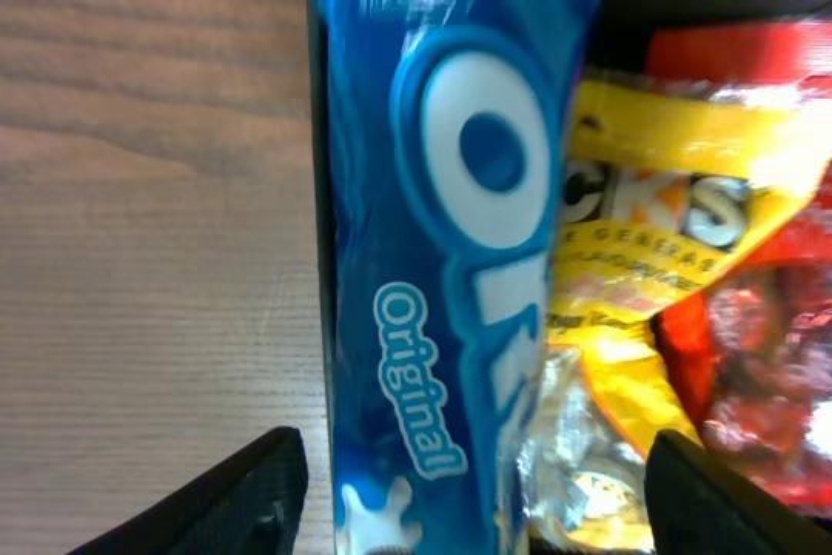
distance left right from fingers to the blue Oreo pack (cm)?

left: 0.2

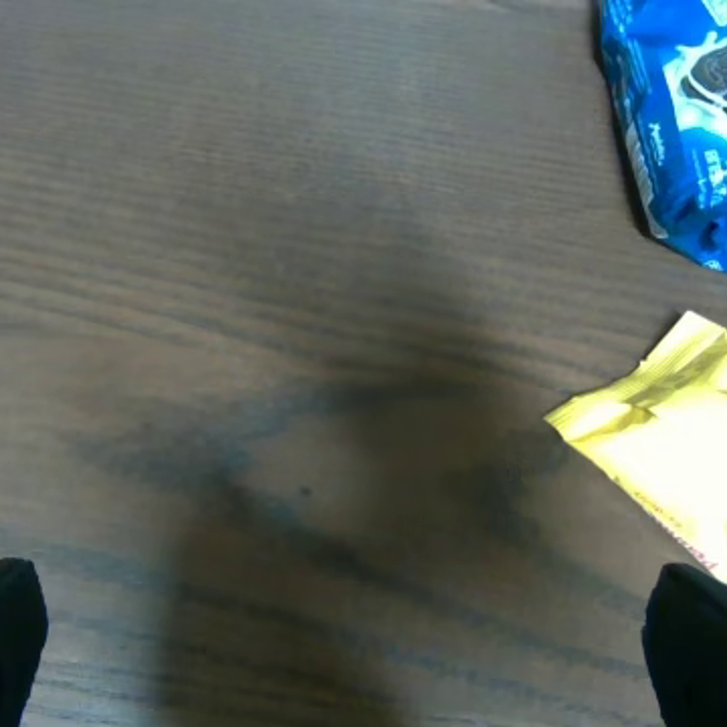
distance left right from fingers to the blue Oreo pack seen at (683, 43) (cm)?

right: 12.5

